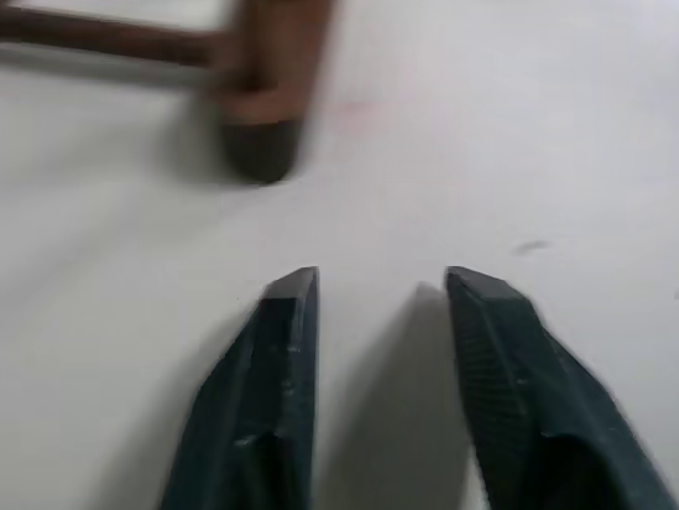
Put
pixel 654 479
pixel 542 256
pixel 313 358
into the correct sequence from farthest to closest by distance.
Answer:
pixel 542 256
pixel 313 358
pixel 654 479

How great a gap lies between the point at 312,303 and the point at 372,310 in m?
0.024

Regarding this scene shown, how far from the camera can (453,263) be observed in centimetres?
11.4

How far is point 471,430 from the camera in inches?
3.18

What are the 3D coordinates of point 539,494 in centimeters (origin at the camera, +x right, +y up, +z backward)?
(2.6, -3.1, -6.4)

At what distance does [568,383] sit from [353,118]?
3.58 inches

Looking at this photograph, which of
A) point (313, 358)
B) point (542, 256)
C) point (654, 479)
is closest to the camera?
point (654, 479)

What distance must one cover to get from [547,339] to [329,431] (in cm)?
4.5

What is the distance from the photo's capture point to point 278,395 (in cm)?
6.4

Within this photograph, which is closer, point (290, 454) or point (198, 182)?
point (290, 454)

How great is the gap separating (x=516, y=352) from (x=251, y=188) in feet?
0.245

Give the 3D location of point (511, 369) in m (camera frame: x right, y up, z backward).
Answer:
(0.023, -0.016, -0.066)

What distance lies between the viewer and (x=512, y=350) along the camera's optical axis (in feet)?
0.225

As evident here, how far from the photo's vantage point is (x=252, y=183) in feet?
0.392

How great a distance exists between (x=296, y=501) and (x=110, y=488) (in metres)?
0.041

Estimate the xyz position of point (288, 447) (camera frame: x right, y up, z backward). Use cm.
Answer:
(-0.6, -2.4, -6.1)

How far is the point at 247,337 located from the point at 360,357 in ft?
0.112

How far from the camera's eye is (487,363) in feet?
0.240

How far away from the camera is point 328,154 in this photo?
0.126m

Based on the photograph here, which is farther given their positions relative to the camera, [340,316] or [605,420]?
[340,316]

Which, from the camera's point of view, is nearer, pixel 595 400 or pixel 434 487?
pixel 595 400

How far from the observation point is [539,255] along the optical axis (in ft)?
0.383

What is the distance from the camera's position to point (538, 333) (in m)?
0.071
